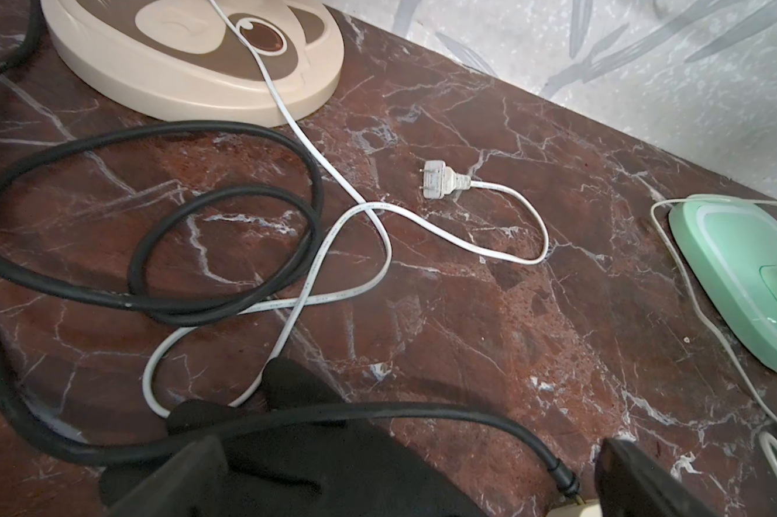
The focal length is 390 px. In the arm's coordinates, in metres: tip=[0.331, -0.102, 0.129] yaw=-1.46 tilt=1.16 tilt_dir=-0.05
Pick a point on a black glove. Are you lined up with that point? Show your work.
Black glove: pixel (324, 496)
Going straight down, the gripper lands at: (326, 509)
Gap right in the picture: about -0.003 m
Gap up in the picture: about 0.004 m
Picture right, in the arm's axes = (cos(yaw), sin(yaw)) = (cos(-1.46), sin(-1.46)) = (0.111, -0.994)
Picture up, in the arm's axes = (-sin(yaw), cos(yaw)) = (0.994, 0.111)
Move = gap right * picture right + gap up * picture up = -0.003 * (0.111, -0.994) + 0.004 * (0.994, 0.111) = (0.004, 0.003) m
New position = tip + move = (0.331, -0.102) + (0.004, 0.003) = (0.335, -0.099) m
Distance to move = sqrt(0.004^2 + 0.003^2) = 0.005 m
Lined up (within 0.02 m)? 0.005 < 0.02, so yes
